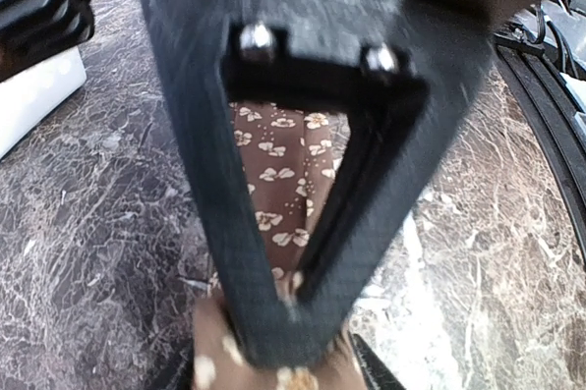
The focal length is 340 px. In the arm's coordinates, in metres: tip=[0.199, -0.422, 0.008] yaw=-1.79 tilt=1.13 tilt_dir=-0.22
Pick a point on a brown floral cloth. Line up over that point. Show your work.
Brown floral cloth: at (285, 145)
Where the gripper would land: (272, 353)
Error right in the picture ~ 0.007 m
Error up in the picture ~ 0.090 m
Picture right, in the arm's axes = (cos(yaw), sin(yaw)) = (cos(-1.79), sin(-1.79)) = (-0.217, -0.976)
Picture up, in the arm's axes = (-sin(yaw), cos(yaw)) = (0.976, -0.217)
Move = error right * picture right + error up * picture up = 0.007 * (-0.217, -0.976) + 0.090 * (0.976, -0.217) = (0.086, -0.026) m
Target = tip + move = (0.199, -0.422) + (0.086, -0.026) = (0.285, -0.448) m
Length of the move = sqrt(0.086**2 + (-0.026)**2) = 0.090 m
Lined up before the move (within 0.02 m)? 0.090 >= 0.02, so no
